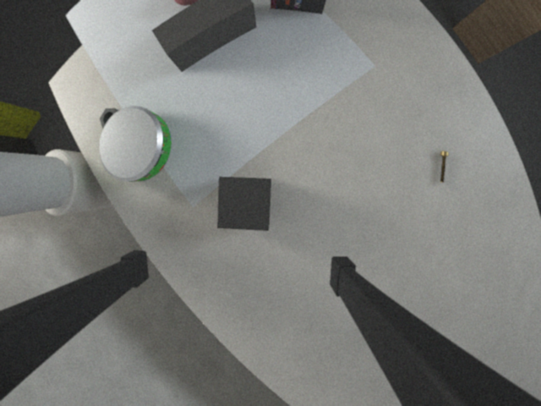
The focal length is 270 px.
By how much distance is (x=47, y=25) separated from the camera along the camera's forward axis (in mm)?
1021

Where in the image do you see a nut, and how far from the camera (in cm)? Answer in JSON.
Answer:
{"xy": [106, 115], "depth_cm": 27.8}

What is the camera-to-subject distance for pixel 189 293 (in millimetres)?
303

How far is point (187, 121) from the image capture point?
28.7 cm

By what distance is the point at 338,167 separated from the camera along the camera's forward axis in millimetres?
289

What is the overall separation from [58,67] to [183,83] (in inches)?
58.90

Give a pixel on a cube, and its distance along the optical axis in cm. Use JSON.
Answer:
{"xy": [243, 203], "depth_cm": 24.4}

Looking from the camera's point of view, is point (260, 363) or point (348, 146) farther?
point (260, 363)

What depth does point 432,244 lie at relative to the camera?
0.29 m

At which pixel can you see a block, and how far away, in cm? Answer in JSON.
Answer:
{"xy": [204, 29], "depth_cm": 22.9}

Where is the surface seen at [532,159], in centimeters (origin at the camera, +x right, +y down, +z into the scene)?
(161.8, -26.8, 105.4)

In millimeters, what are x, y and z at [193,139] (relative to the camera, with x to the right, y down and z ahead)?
(-88, -73, 288)

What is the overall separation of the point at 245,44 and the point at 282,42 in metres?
0.04

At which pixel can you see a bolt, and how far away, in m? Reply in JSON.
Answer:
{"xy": [443, 165], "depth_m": 0.280}

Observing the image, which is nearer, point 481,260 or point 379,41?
point 379,41

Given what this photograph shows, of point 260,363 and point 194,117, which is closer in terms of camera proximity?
point 194,117

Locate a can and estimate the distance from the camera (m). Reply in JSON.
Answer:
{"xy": [134, 145], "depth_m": 0.255}

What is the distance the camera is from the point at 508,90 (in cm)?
102.6

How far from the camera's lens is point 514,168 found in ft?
0.93

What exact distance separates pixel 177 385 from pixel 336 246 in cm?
52.1

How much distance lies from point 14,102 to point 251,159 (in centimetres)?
190.4

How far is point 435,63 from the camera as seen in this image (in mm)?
276
